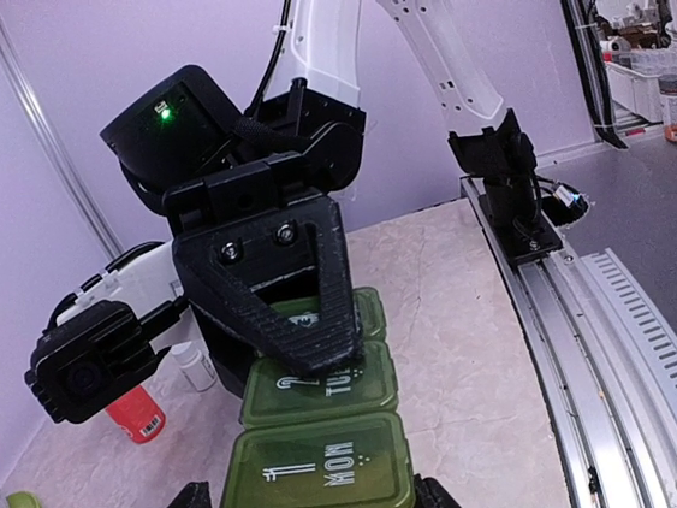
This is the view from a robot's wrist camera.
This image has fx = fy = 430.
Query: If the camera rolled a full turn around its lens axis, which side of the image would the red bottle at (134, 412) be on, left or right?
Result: left
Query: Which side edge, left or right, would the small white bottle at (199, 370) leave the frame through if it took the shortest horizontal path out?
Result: left
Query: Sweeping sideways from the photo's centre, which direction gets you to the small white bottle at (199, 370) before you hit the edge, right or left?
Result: left
